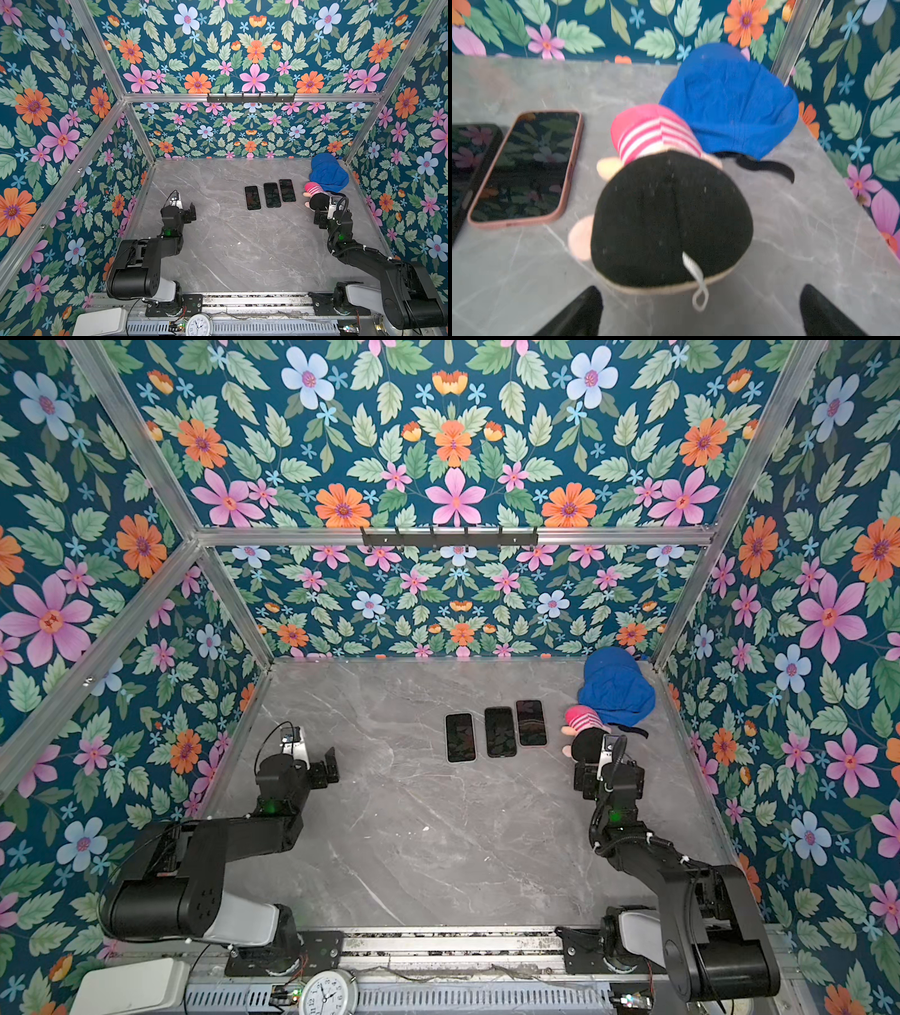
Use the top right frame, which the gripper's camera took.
<question>To center the pink case at (571, 160) on the gripper's axis, what sideways and vertical motion is required (cm)? Digits only. Count right and down as positive.</question>
<answer>[-13.8, -0.1]</answer>
<question>What's the distance between the gripper's fingertips and the dark case at (465, 198) (cm)? Digits only.</question>
<answer>23.6</answer>
